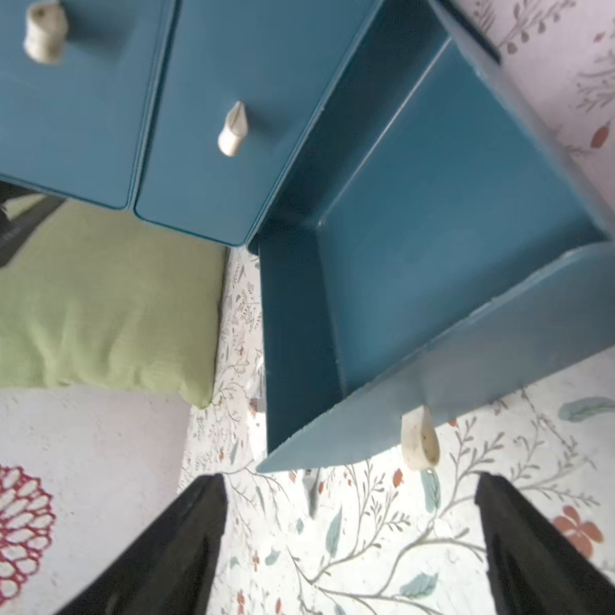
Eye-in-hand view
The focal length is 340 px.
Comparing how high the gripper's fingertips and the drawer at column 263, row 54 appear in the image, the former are lower.
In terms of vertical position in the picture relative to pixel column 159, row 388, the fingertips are further down.
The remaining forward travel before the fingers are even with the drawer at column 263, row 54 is 13 centimeters.
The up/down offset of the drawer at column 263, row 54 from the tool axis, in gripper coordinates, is 11 centimeters up.
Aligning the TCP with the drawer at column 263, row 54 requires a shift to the left.
